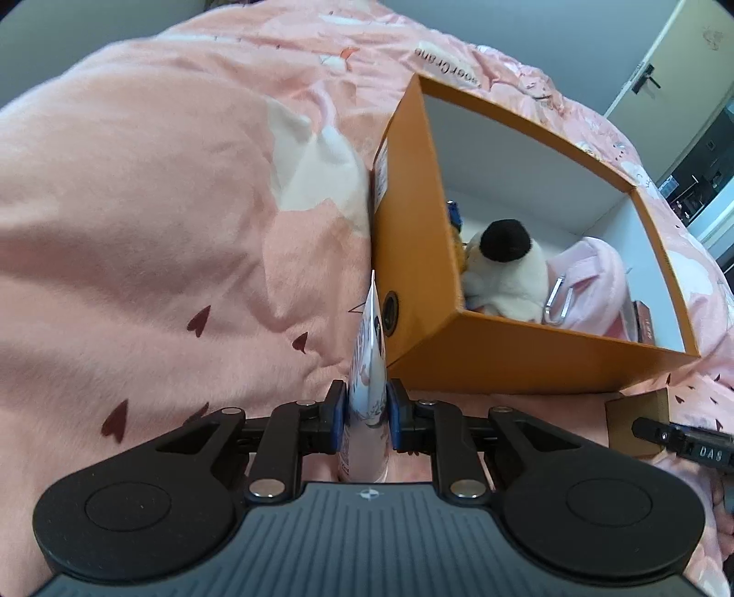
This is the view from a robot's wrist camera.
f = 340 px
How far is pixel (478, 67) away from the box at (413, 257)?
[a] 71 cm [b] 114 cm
a
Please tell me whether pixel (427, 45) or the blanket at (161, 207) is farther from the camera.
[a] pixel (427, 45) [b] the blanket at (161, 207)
a
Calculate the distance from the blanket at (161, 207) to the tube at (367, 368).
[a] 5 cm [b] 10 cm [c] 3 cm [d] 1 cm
b
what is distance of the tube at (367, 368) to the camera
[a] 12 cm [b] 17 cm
a
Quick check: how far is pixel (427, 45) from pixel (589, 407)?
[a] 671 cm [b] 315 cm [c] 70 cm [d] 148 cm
c
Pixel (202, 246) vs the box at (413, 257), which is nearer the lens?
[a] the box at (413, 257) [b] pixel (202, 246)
b
